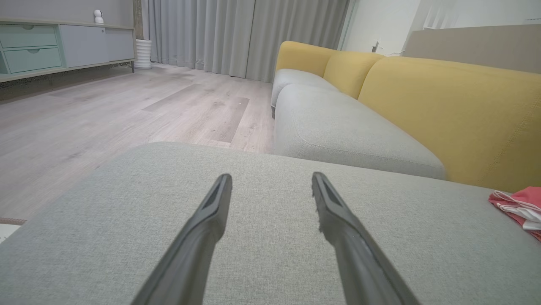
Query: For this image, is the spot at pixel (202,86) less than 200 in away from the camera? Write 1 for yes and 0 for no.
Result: 1
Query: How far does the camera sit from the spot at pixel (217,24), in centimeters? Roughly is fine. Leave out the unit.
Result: 333
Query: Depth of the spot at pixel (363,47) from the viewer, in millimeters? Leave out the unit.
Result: 2441
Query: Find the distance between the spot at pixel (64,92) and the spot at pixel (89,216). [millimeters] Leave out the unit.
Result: 2083
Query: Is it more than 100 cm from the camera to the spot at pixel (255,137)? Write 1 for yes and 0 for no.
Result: 1
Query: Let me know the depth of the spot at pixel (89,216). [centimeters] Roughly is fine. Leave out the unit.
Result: 24
